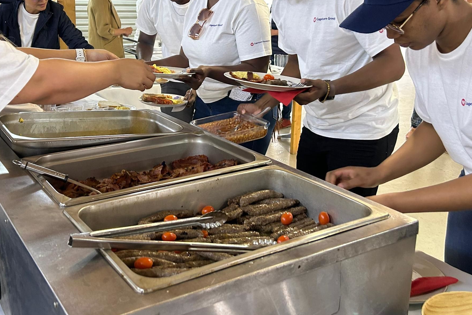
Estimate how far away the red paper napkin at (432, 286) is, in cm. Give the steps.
Edges: (410, 294), (458, 279)
Real size ≈ 12.7 cm
Size in the image = √((458 − 410)² + (294 − 279)²) = 50 px
Focal length ≈ 490 px
Distance = focal length × real size ÷ size in the image = 490 × 12.7 ÷ 50 = 124.5 cm
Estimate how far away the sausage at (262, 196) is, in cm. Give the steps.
Edges: (238, 203), (281, 193)
Real size ≈ 12.1 cm
Size in the image = √((281 − 238)² + (203 − 193)²) = 44 px
Distance = focal length × real size ÷ size in the image = 490 × 12.1 ÷ 44 = 134.8 cm
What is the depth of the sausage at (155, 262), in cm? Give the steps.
Edges: (125, 263), (171, 261)
Real size ≈ 9.8 cm
Size in the image = √((171 − 125)² + (263 − 261)²) = 46 px
Distance = focal length × real size ÷ size in the image = 490 × 9.8 ÷ 46 = 104.4 cm
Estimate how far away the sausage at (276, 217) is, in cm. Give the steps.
Edges: (243, 223), (306, 209)
Real size ≈ 16.7 cm
Size in the image = √((306 − 243)² + (223 − 209)²) = 65 px
Distance = focal length × real size ÷ size in the image = 490 × 16.7 ÷ 65 = 125.9 cm
